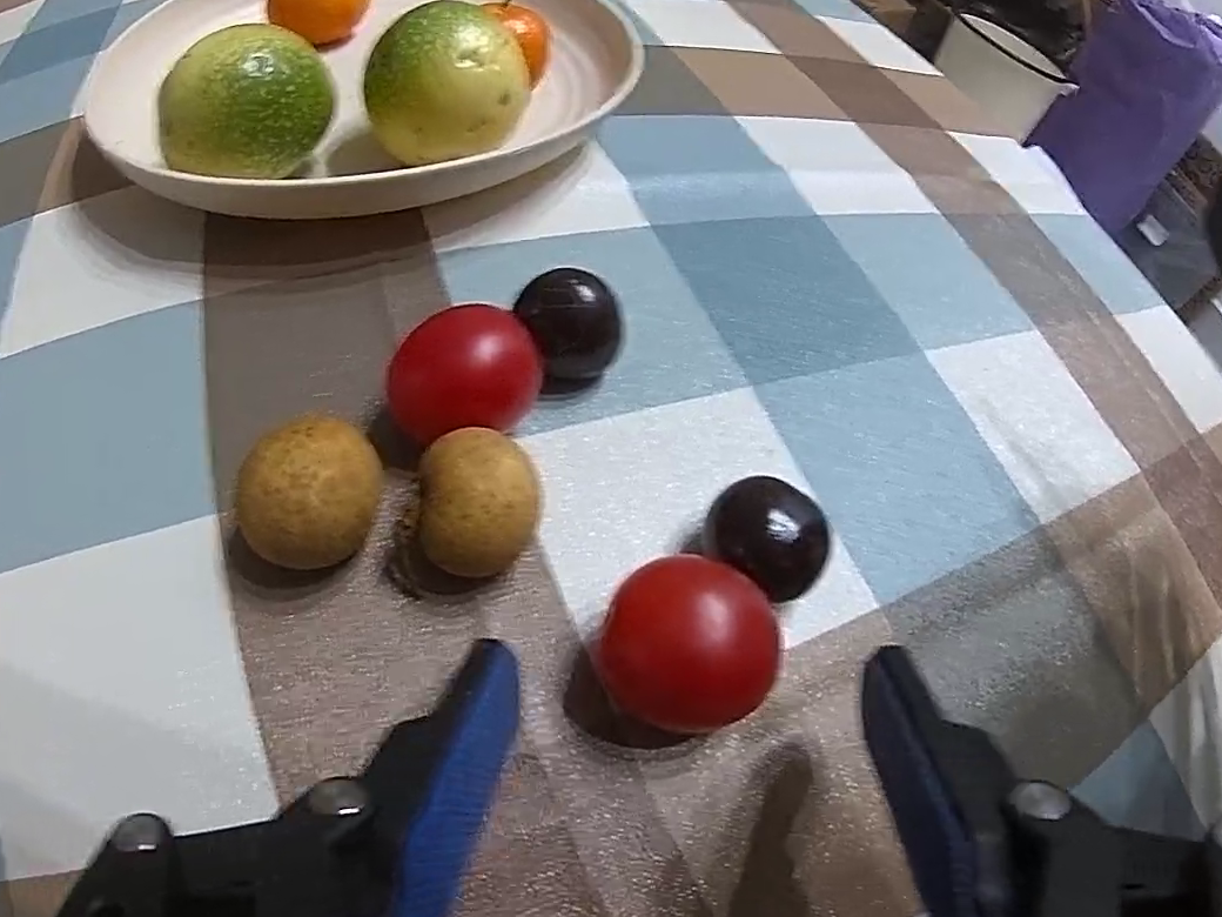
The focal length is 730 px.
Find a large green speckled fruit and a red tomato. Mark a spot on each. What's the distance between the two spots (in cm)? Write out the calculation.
Large green speckled fruit: at (248, 100), depth ~ 13.8 cm
Red tomato: at (692, 636), depth ~ 11.4 cm
Gap in the image plane ~ 16.2 cm
Depth gap = 13.8 - 11.4 = 2.4 cm
Total distance = sqrt(gap in the image plane**2 + depth gap**2) = sqrt(16.2**2 + 2.4**2) = 16.4 cm
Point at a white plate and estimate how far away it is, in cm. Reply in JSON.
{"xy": [593, 64], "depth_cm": 24.0}
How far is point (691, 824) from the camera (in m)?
0.122
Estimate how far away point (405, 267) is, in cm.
17.6
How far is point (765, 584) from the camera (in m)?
0.137
